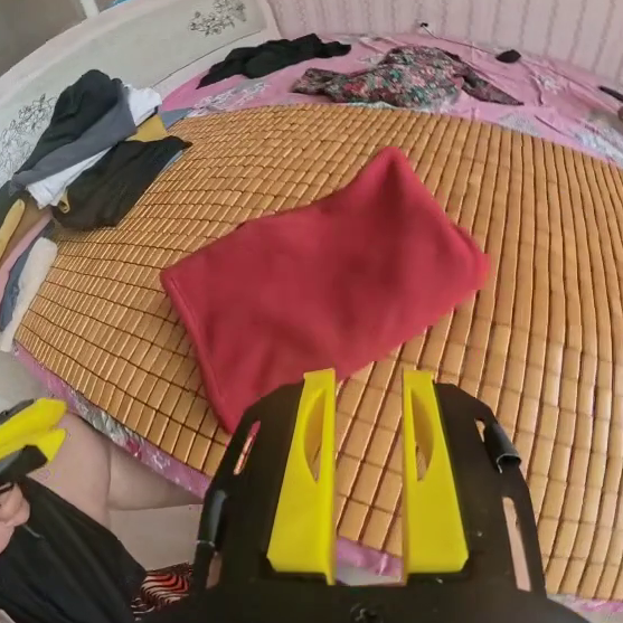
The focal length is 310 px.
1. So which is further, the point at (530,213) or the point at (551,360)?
The point at (530,213)
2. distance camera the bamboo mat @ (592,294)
34.9 centimeters
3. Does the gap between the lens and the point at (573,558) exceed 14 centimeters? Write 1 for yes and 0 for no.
1
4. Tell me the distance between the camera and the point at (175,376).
42.7 centimeters
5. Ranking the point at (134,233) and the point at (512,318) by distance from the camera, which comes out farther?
The point at (134,233)
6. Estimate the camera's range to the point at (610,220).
41.9 centimeters
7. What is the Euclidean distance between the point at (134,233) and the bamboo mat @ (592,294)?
88.0 centimeters
